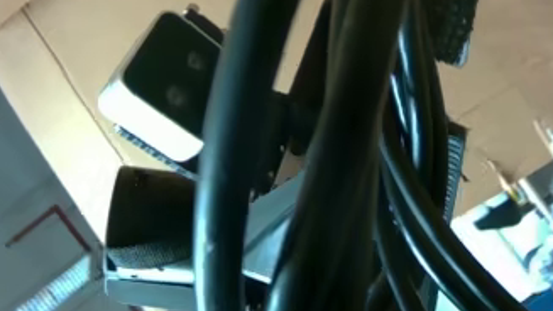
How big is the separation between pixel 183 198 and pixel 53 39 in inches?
36.54

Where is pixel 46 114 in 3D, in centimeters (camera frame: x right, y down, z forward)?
(-46.0, -8.4, 111.0)

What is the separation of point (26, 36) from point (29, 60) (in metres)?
0.05

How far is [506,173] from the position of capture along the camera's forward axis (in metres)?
0.97

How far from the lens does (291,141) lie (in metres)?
0.22

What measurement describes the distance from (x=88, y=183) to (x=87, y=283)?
83.33 inches

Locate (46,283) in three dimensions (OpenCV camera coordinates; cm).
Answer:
(-118.1, 65.5, 287.3)

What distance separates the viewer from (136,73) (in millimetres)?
189

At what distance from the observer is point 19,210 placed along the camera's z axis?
3.51 metres

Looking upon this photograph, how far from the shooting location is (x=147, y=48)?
19.5 centimetres

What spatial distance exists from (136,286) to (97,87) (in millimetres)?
870

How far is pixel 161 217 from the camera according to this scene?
0.856ft

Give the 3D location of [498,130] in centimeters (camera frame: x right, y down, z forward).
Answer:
(39.2, -4.3, 95.7)

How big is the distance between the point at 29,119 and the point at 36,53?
13.5cm

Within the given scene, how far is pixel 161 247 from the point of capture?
260mm

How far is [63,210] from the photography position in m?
3.46

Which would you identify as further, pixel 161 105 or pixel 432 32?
pixel 432 32

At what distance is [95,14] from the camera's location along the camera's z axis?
3.423 feet

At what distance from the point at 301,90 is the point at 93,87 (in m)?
0.94
